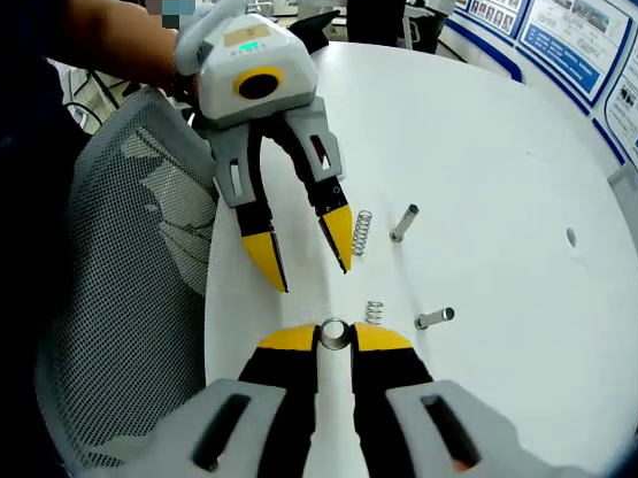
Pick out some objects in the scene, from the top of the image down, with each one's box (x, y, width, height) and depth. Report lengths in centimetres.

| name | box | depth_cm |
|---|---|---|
| metal pin | [390, 205, 30, 37] | 26.4 |
| metal spring | [352, 210, 20, 46] | 27.7 |
| metal spring | [366, 301, 18, 24] | 22.7 |
| metal pin | [414, 308, 41, 22] | 20.9 |

